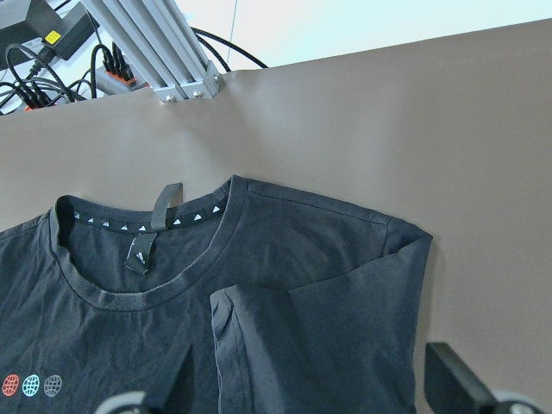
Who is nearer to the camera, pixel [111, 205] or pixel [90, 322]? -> Pixel [90, 322]
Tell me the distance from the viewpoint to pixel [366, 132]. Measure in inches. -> 15.2 inches
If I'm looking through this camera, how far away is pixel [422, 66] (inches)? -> 15.7 inches
